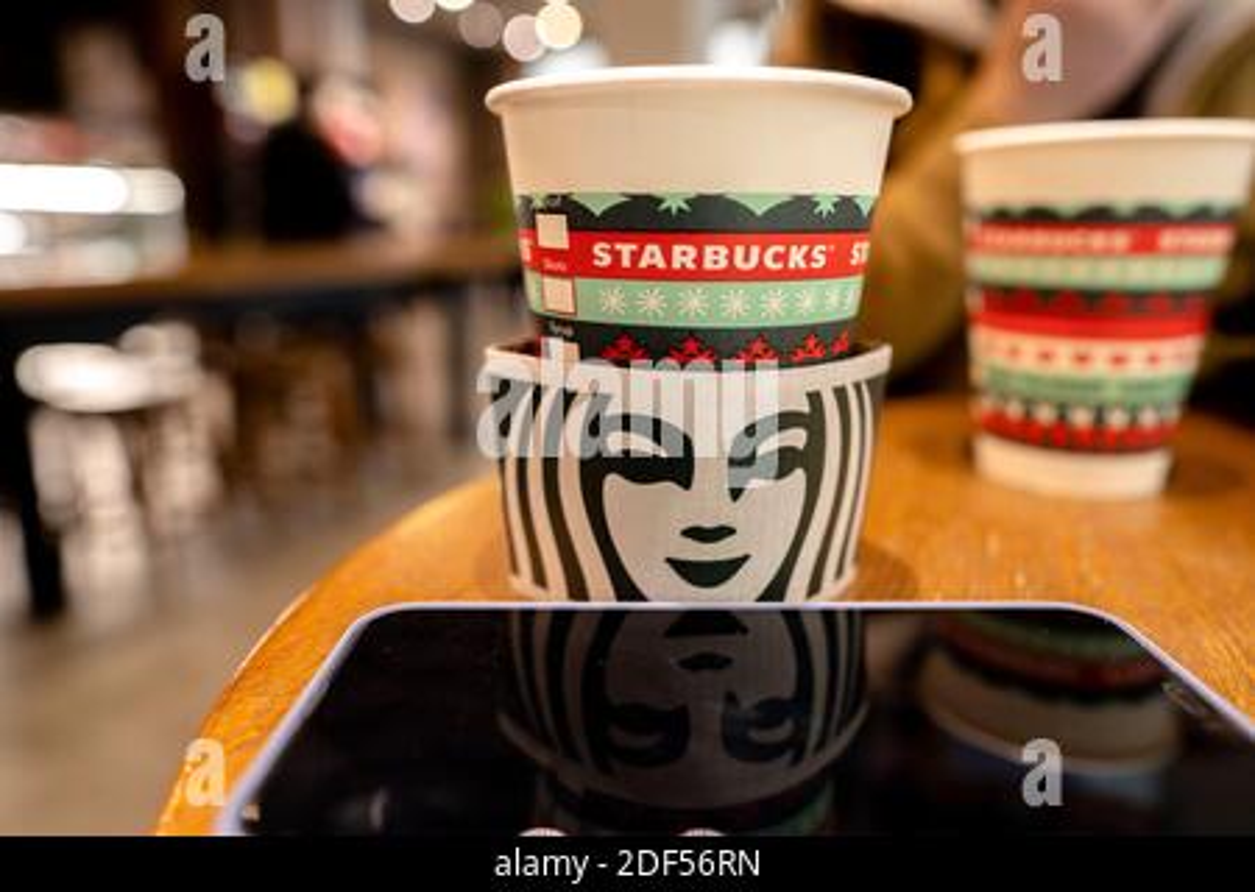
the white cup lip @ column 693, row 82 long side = 0.085 metres
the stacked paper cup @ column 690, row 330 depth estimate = 0.300 metres
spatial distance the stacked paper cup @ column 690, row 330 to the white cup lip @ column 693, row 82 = 0.053 metres
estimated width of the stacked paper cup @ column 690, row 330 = 0.088 metres
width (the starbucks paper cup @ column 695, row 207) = 0.076 metres
